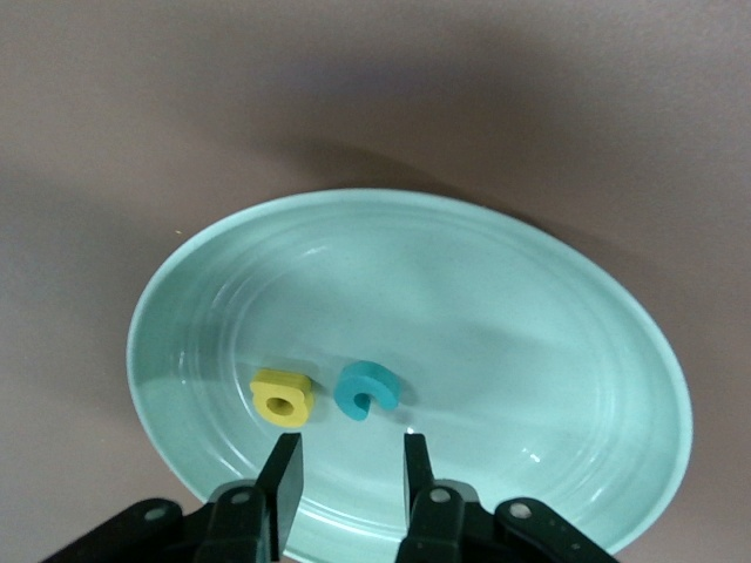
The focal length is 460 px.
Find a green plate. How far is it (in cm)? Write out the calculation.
Position in the image: (493, 318)
Opposite edges: (129, 386), (679, 363)
Size in the image = sqrt((679 - 129)**2 + (386 - 363)**2) = 550 px
Actual size ~ 18.3 cm
Depth = focal length * actual size / size in the image = 460 * 18.3 / 550 = 15.3 cm
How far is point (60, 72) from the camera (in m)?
0.139
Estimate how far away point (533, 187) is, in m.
0.133
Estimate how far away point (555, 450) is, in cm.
18.1
